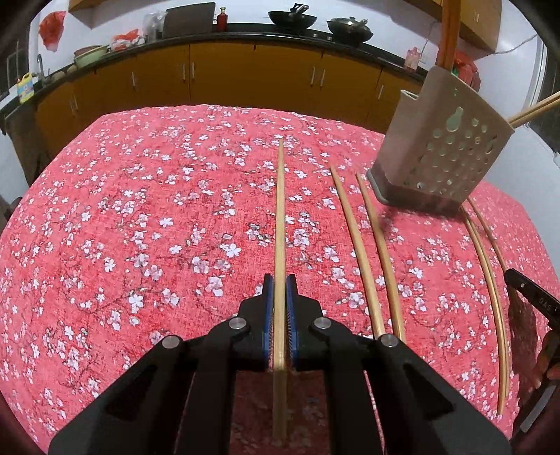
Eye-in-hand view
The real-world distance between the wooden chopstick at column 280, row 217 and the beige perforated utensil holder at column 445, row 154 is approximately 16 cm.
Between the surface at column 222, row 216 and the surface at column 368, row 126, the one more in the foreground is the surface at column 222, row 216.
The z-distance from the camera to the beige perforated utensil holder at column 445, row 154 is 15 cm.
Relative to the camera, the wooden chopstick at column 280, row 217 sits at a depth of 16 cm.
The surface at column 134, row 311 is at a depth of 10 cm.
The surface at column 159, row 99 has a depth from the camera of 105 cm.
